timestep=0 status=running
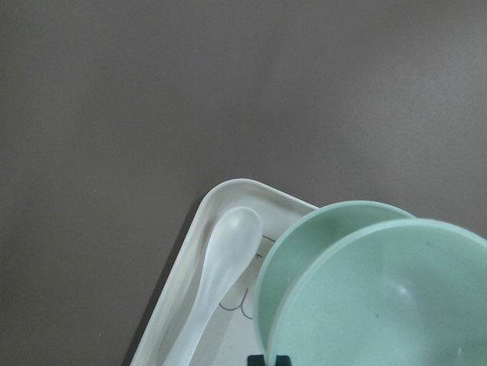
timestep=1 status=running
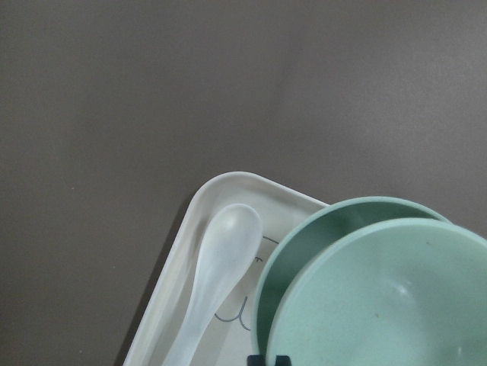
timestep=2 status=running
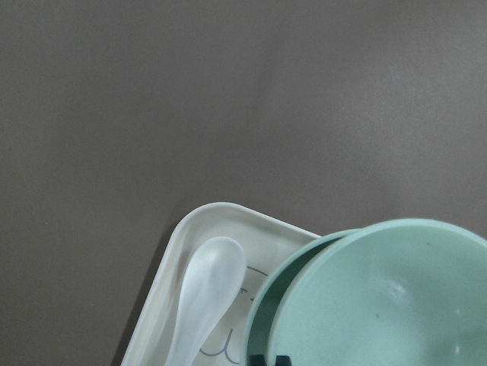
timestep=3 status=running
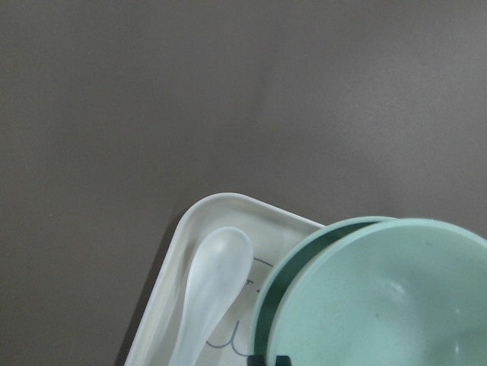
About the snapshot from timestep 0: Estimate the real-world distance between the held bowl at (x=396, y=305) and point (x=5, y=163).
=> Best guess: 0.287 m.
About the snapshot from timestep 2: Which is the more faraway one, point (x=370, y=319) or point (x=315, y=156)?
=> I think point (x=315, y=156).
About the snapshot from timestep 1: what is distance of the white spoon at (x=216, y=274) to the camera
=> Roughly 0.231 m.
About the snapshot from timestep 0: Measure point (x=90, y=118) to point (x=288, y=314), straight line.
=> My estimate is 0.206 m.
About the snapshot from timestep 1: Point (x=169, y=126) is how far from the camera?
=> Somewhere near 0.246 m.
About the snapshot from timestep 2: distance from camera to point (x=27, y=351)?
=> About 0.222 m from the camera.
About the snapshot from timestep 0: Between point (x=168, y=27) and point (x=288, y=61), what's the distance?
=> Roughly 0.101 m in a straight line.
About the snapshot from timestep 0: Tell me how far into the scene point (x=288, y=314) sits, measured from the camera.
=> I'd estimate 0.183 m.
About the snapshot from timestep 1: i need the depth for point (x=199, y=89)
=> Somewhere near 0.249 m.
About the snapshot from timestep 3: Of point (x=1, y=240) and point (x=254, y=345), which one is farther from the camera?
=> Probably point (x=1, y=240).
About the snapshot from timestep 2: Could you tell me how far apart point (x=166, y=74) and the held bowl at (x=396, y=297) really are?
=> Looks like 0.200 m.
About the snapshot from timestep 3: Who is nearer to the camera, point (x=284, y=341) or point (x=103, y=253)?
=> Point (x=284, y=341) is closer.
